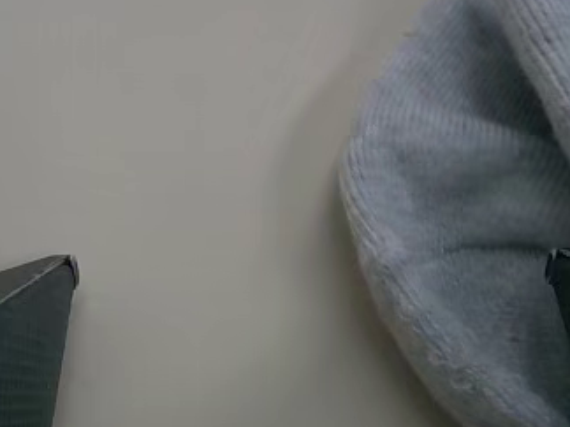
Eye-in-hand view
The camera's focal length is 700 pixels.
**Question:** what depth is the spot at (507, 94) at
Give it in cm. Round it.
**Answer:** Roughly 11 centimeters

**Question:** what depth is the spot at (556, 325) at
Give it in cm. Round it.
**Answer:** Roughly 10 centimeters

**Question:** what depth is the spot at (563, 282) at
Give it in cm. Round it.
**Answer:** Roughly 9 centimeters

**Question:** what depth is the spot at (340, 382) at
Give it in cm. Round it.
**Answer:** Roughly 11 centimeters

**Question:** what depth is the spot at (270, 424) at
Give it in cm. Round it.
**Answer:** Roughly 10 centimeters

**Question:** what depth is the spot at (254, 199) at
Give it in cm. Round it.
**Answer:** Roughly 12 centimeters

